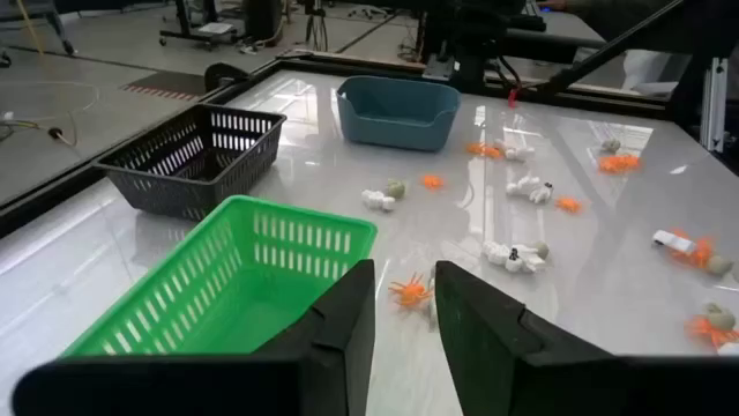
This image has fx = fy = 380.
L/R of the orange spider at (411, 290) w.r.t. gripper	Right.
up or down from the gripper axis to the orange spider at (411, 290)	Down.
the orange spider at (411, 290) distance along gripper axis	146 millimetres.
